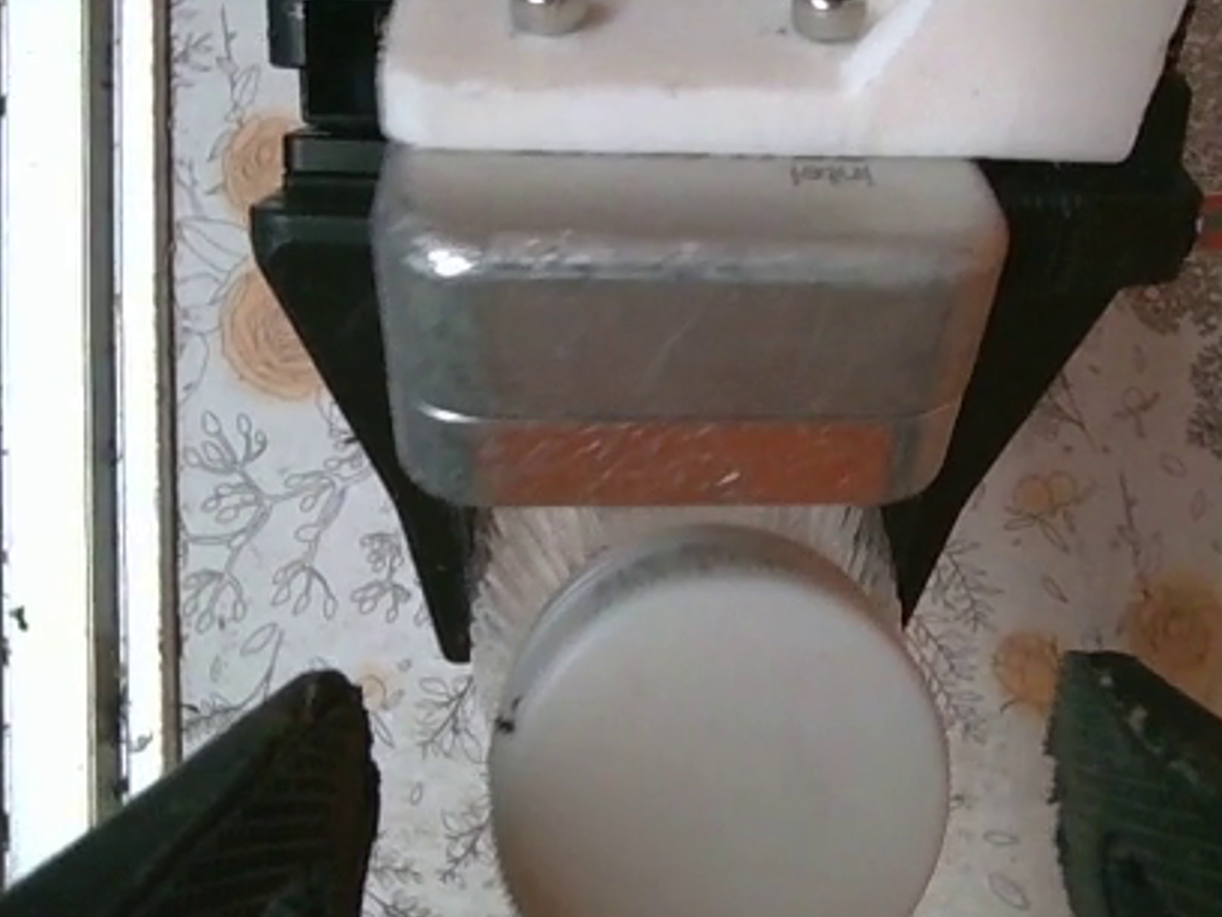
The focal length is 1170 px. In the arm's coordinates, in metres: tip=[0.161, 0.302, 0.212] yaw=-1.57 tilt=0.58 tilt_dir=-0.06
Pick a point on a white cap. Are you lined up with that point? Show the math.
White cap: at (717, 780)
Spot straight below the gripper: (714, 716)
Gap right in the picture ≈ 0.000 m
Gap up in the picture ≈ -0.005 m
Picture right, in the arm's axes = (cos(yaw), sin(yaw)) = (cos(-1.57), sin(-1.57)) = (0.001, -1.000)
Picture up, in the arm's axes = (-sin(yaw), cos(yaw)) = (1.000, 0.001)
Move = gap right × picture right + gap up × picture up = 0.000 × (0.001, -1.000) + (-0.005) × (1.000, 0.001) = (-0.005, 0.000) m
Target = tip + move = (0.161, 0.302) + (-0.005, 0.000) = (0.156, 0.302) m
Length of the move = √((-0.005)² + 0.000²) = 0.005 m
Lined up (within 0.02 m)? 0.005 < 0.02, so yes
